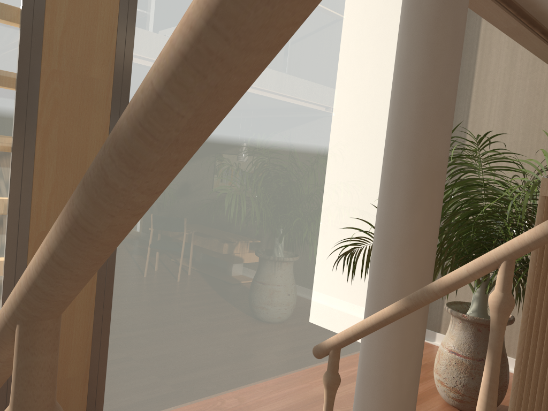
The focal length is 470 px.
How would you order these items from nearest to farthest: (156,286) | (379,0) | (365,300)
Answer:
1. (156,286)
2. (379,0)
3. (365,300)

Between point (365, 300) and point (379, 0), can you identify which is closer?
point (379, 0)

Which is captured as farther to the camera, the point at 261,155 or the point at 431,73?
the point at 261,155

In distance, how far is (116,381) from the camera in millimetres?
2767

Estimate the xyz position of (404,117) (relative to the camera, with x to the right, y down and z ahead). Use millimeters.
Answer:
(401, -270, 1455)

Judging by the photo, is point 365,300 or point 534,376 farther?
point 365,300

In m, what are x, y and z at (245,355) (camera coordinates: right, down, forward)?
(-0.21, 1.09, 3.44)

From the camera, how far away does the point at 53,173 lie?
2.37 metres

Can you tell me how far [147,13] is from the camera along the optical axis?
262 cm

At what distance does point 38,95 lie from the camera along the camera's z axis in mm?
2282

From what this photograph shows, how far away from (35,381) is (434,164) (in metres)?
1.30

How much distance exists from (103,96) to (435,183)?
71.4 inches

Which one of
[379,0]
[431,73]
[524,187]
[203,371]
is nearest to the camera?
[431,73]

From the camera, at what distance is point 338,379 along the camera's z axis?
4.32 feet

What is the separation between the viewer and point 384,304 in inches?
58.6

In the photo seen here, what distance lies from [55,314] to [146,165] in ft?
0.61

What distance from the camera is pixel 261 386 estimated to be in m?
3.52

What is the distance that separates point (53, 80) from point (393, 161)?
1.74 meters

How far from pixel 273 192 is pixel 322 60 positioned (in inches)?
43.1

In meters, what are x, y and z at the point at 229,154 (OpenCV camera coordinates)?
(-0.29, -0.33, 3.12)

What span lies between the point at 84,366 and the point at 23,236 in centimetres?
81

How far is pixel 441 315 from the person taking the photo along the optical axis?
488 cm

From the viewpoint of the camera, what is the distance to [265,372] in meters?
3.61
